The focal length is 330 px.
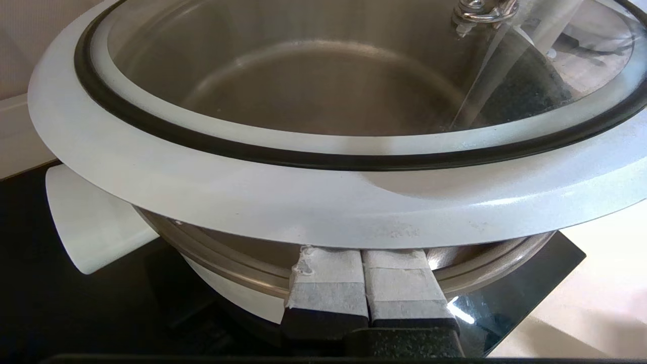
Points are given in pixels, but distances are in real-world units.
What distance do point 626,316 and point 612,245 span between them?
2.74 inches

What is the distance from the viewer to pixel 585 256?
0.305 metres

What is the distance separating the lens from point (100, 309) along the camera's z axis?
0.248m

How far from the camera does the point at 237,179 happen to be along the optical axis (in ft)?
0.264

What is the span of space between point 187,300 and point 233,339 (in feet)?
0.157

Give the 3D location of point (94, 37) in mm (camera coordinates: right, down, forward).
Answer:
(-87, -57, 124)

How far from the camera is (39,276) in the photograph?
260 millimetres

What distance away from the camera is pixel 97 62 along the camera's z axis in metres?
0.110

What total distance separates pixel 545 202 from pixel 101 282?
300mm

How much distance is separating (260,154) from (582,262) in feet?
1.133

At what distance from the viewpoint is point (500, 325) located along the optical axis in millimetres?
257

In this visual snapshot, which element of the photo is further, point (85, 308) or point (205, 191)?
point (85, 308)

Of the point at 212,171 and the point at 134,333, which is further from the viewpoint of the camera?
the point at 134,333

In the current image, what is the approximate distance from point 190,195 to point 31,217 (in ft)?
1.015

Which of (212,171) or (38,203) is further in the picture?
(38,203)

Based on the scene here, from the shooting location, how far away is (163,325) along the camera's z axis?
0.242 meters

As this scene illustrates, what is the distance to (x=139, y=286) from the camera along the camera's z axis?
10.12 inches

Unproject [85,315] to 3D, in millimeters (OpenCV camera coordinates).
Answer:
(-179, 97, 245)

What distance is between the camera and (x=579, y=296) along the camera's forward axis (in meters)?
0.282

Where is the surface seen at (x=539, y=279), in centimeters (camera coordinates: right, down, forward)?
(18.5, 8.0, 28.0)

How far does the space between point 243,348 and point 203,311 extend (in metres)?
0.042
